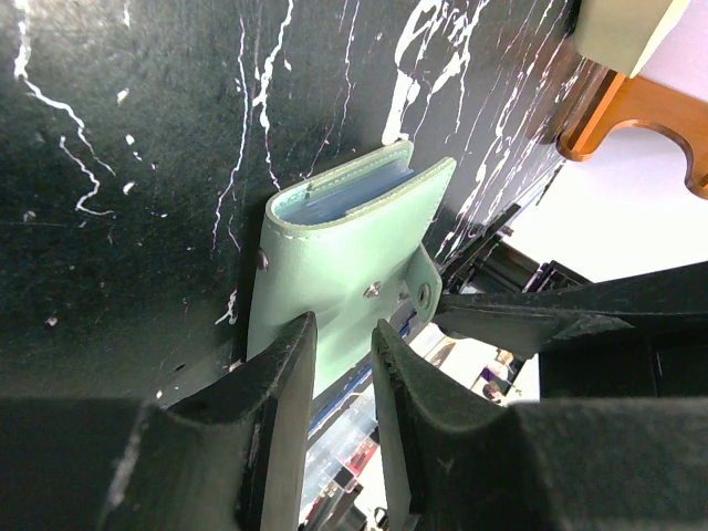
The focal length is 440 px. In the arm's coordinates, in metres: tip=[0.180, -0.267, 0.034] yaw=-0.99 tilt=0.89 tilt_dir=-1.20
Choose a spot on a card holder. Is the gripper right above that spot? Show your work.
Card holder: at (332, 243)
Going straight down, the gripper lands at: (328, 314)
Gap right in the image: about 0.003 m
Gap up in the image: about 0.041 m
Image right, in the arm's axes = (cos(yaw), sin(yaw)) = (cos(-0.99), sin(-0.99)) = (0.549, -0.836)
Image up, in the arm's axes = (-sin(yaw), cos(yaw)) = (0.836, 0.549)
Move = gap right * image right + gap up * image up = 0.003 * (0.549, -0.836) + 0.041 * (0.836, 0.549) = (0.036, 0.020) m
Goal = tip + move = (0.180, -0.267) + (0.036, 0.020) = (0.216, -0.247) m
Distance to move = sqrt(0.036^2 + 0.020^2) = 0.041 m
Lined up (within 0.02 m)? 0.041 >= 0.02, so no
